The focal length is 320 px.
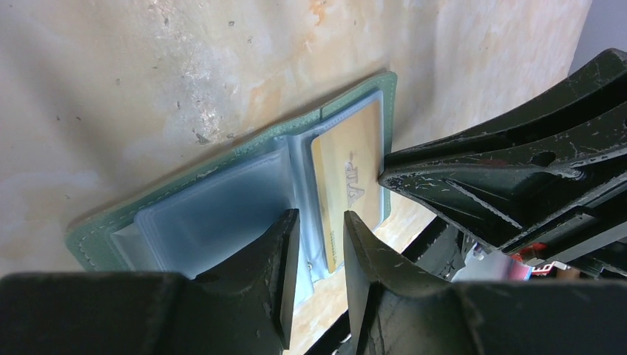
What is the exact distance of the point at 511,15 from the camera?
0.267 meters

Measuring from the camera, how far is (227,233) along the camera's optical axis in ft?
0.418

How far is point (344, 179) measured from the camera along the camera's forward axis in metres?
0.166

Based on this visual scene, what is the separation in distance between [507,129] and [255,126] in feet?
0.416

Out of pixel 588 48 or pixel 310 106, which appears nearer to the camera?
pixel 310 106

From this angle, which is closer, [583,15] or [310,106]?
[310,106]

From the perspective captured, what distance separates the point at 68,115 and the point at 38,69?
0.48 inches

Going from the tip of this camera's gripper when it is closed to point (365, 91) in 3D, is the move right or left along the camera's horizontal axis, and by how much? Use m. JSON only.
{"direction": "right", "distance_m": 0.024}

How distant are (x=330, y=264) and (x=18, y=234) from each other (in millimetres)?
134

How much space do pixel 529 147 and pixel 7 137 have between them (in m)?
0.190

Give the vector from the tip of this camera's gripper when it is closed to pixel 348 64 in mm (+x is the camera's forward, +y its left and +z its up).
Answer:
(2, -14, 73)

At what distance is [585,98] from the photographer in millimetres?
144

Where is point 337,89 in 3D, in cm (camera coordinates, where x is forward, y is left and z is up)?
(15.2, -0.9, 4.2)

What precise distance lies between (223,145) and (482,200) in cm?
13.3

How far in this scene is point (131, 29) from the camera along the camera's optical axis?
0.286 feet

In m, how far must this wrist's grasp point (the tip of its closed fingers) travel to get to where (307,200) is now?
0.010

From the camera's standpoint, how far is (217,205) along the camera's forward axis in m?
0.120

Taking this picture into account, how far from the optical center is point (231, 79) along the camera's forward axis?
11.3cm

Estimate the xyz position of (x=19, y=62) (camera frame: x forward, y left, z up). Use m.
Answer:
(0.075, 0.070, 0.027)

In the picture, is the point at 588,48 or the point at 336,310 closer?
the point at 336,310

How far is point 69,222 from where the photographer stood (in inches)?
3.66

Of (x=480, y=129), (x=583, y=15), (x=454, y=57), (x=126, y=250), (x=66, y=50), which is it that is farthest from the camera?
(x=583, y=15)

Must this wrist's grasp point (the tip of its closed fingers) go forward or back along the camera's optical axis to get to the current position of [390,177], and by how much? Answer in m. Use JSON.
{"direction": "forward", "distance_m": 0.035}

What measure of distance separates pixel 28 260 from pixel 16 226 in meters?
0.011

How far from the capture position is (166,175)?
109 mm

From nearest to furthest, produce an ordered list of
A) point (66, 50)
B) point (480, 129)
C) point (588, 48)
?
point (66, 50), point (480, 129), point (588, 48)

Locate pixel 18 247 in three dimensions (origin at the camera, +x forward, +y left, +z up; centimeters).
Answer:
(8.7, 8.2, -1.9)
